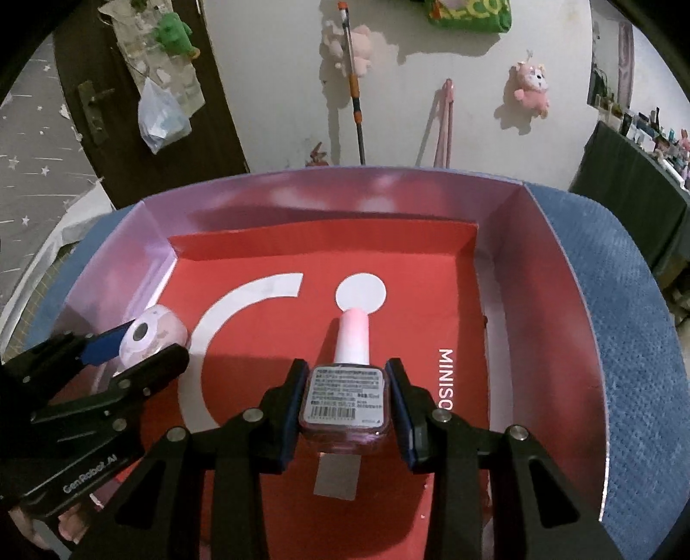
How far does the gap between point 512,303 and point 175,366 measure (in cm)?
20.0

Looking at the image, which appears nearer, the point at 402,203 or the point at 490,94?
the point at 402,203

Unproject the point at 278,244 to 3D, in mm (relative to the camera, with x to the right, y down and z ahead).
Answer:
(-51, -42, 192)

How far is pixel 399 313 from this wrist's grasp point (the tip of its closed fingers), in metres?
0.051

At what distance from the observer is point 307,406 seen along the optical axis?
0.089 meters

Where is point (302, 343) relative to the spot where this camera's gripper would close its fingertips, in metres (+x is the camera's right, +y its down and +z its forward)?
(-0.027, -0.010, 0.028)

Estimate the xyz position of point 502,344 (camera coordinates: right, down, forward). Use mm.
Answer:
(91, 26, 134)

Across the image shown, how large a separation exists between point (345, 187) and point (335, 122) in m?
1.175

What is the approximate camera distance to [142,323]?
13.2cm

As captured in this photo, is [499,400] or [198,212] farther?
[198,212]

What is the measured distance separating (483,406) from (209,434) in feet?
0.412

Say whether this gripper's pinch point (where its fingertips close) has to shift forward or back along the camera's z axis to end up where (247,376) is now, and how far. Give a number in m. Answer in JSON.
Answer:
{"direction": "forward", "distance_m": 0.019}

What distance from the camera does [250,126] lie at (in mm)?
1110

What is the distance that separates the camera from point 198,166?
0.945m

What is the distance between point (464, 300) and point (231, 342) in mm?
153

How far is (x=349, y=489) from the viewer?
104 millimetres

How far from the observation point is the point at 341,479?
0.108 meters

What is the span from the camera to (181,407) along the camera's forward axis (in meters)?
0.137

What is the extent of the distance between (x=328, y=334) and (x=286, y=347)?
1.06 inches

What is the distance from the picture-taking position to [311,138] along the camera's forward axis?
114.4 centimetres

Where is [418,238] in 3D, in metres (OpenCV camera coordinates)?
(0.049, -0.041, 0.169)

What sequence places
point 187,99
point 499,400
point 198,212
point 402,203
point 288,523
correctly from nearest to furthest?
point 288,523, point 499,400, point 402,203, point 198,212, point 187,99

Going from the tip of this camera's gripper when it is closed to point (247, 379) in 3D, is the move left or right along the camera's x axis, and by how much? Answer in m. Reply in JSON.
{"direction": "left", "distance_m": 0.060}

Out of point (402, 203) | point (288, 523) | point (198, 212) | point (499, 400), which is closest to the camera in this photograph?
point (288, 523)

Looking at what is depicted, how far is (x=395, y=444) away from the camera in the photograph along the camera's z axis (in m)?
0.114

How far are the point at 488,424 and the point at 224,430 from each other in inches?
4.74
